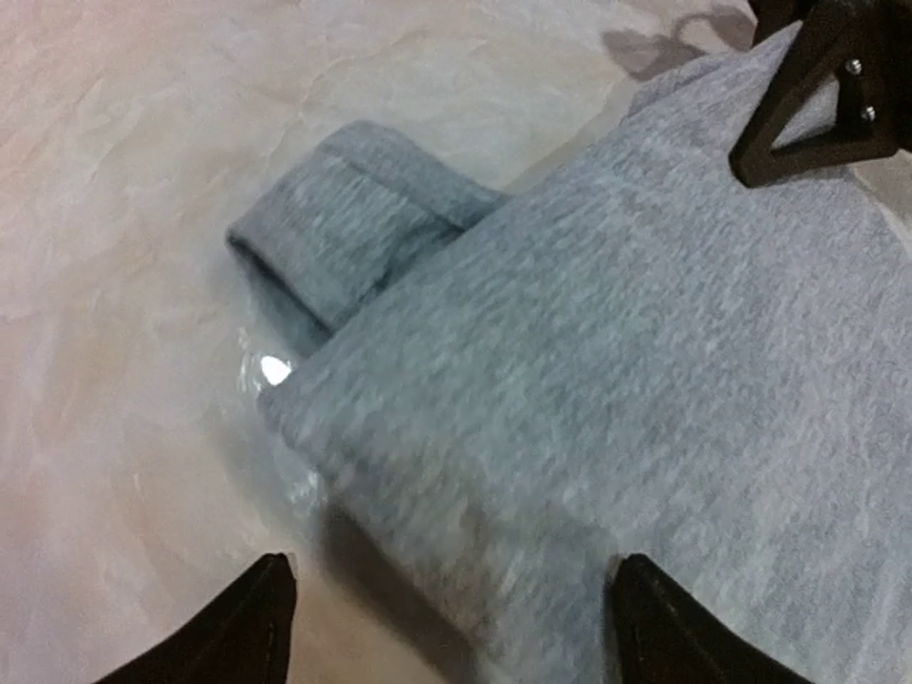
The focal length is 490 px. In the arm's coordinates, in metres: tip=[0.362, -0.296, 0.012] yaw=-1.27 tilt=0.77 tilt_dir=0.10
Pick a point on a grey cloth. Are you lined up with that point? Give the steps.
Grey cloth: pixel (653, 362)
Spot straight below the gripper: (449, 581)
Offset right in the image: about 0.051 m
Offset up in the image: about 0.051 m
Image right, in the arm's axes = (cos(yaw), sin(yaw)) = (cos(-1.27), sin(-1.27)) = (0.296, -0.955)
Image up, in the arm's axes = (-sin(yaw), cos(yaw)) = (0.955, 0.296)
Move = offset right * image right + offset up * image up = 0.051 * (0.296, -0.955) + 0.051 * (0.955, 0.296) = (0.064, -0.034) m
New position = tip + move = (0.362, -0.296) + (0.064, -0.034) = (0.426, -0.330) m
Distance to move = sqrt(0.064^2 + (-0.034)^2) = 0.072 m
Lined up (within 0.02 m)? 0.072 >= 0.02, so no
